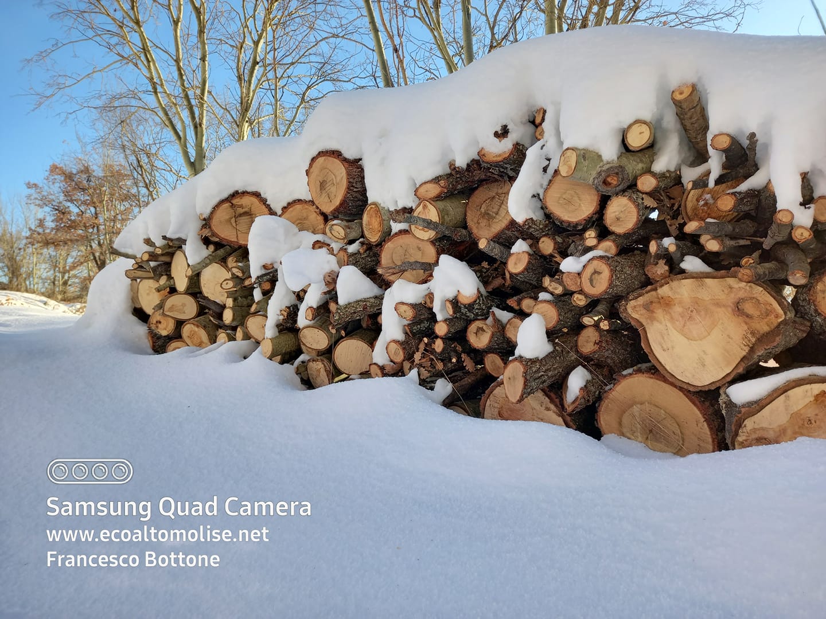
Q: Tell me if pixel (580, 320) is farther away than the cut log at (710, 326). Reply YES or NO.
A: YES
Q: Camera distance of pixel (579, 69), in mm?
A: approximately 1460 mm
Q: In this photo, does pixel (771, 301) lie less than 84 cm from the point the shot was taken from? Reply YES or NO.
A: NO
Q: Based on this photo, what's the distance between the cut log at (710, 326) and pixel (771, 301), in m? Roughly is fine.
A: approximately 0.14 m
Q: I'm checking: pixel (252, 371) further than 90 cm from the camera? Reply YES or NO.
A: YES
